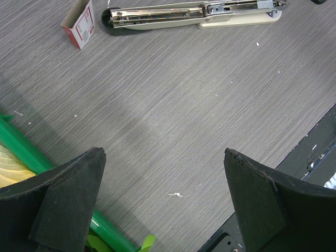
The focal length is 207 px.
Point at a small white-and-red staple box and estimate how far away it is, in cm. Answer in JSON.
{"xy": [79, 24], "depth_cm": 21.6}
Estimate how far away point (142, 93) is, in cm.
29.7
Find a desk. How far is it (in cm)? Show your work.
Location: (173, 105)
Endpoints: (15, 125), (314, 125)
Size in the image = 314 - 15 = 299 px
True size ≈ 48.3 cm
Distance = focal length × true size / size in the image = 207 × 48.3 / 299 = 33.4 cm
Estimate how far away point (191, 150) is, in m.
0.323
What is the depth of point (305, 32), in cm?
36.4
